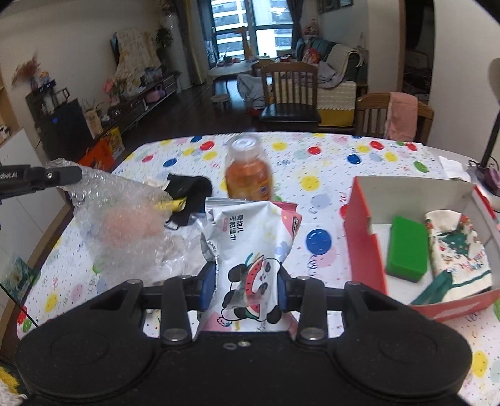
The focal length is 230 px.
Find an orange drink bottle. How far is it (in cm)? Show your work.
Pixel: (248, 172)
Edges: (225, 169), (269, 165)
Apparent span = √((269 - 225)² + (169 - 165)²) = 44 px
True span ≈ 5.9 cm
Distance = focal length × true span / apparent span = 230 × 5.9 / 44 = 30.8 cm
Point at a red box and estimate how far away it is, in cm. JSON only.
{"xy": [362, 247], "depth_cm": 28.4}
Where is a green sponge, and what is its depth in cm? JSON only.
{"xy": [406, 250], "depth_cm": 30.1}
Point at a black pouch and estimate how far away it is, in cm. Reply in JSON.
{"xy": [187, 187], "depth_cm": 47.2}
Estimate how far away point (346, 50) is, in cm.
154.5
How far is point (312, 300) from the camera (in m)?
0.077
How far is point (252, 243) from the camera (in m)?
0.149
